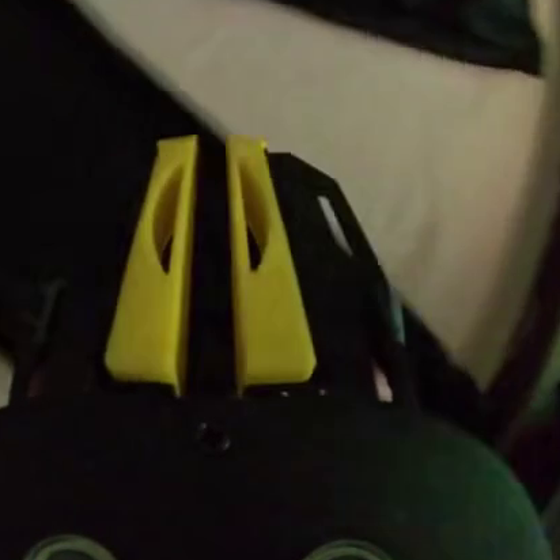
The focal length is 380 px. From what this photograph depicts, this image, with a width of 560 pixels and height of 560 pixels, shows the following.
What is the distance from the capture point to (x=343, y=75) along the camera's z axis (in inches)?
10.29

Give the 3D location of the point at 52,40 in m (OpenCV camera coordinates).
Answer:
(-0.161, -0.161, 0.197)

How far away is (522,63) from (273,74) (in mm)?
263

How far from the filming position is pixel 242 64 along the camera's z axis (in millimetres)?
241

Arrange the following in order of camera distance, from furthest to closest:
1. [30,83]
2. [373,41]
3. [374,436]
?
1. [373,41]
2. [30,83]
3. [374,436]

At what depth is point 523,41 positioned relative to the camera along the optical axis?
0.950 feet

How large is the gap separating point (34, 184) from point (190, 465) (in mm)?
238

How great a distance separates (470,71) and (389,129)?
11.4 centimetres

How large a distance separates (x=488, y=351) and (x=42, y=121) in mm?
409

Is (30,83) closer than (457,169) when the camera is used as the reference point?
Yes

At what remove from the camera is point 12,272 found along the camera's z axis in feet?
0.724

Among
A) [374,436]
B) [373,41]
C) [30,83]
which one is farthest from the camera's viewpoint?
[373,41]

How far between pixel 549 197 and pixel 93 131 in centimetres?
41.6

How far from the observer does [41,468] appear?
1.84 inches

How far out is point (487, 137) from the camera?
0.996ft

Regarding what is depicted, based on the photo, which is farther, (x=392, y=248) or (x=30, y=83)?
(x=392, y=248)

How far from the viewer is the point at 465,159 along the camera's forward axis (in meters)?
0.299

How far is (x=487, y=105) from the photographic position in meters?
0.301

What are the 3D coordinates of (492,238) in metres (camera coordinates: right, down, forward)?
(0.188, -0.024, 0.316)

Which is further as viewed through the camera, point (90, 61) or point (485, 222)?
point (485, 222)

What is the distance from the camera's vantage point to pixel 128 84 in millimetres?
219

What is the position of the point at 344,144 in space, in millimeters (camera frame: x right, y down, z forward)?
(50, -96, 268)

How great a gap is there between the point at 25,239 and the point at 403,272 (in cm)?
27.4
